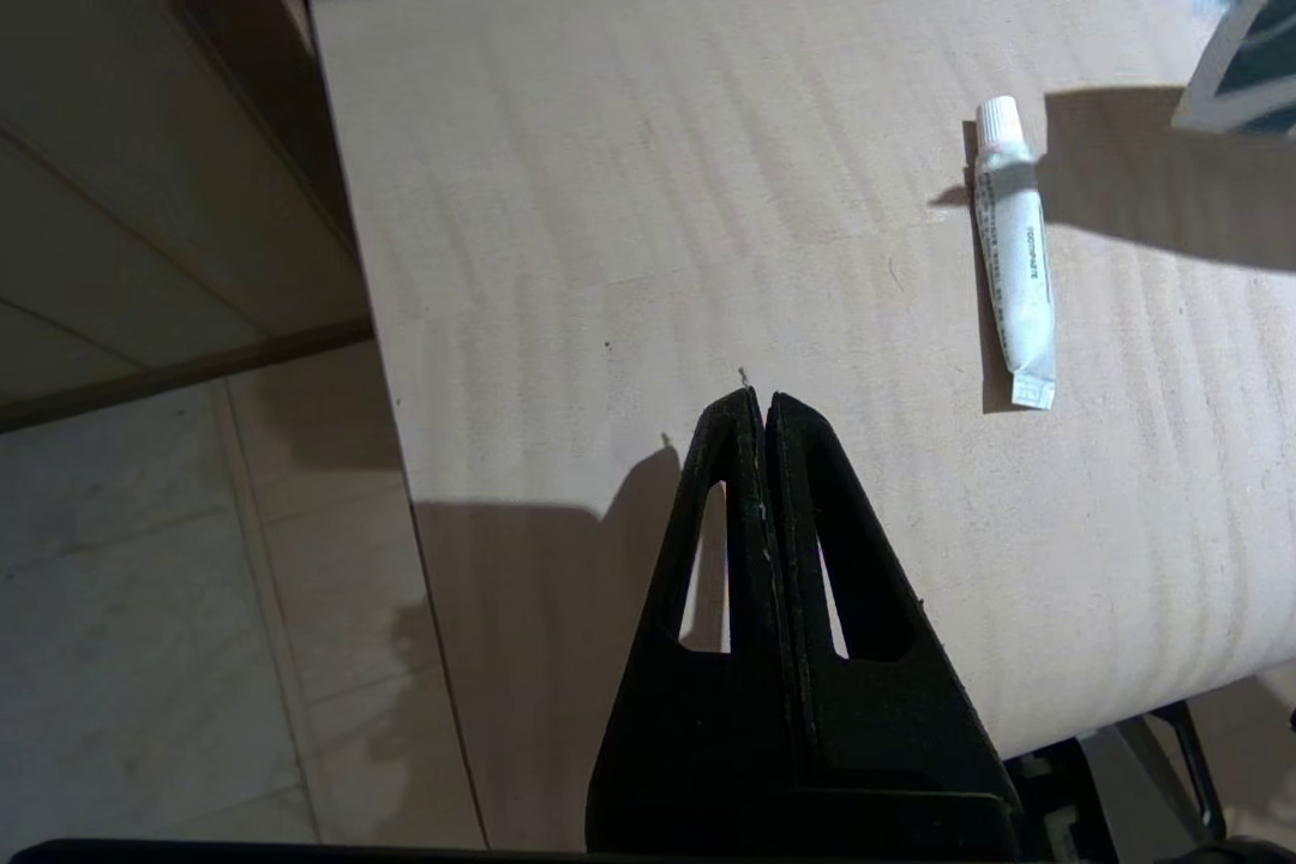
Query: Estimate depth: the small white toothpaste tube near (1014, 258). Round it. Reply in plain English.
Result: The small white toothpaste tube near (1014, 258) appears at a camera distance of 18cm.
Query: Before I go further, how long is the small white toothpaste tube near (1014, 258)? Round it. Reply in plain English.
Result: At full length, the small white toothpaste tube near (1014, 258) measures close to 8cm.
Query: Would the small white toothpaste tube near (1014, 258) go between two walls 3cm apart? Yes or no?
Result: yes
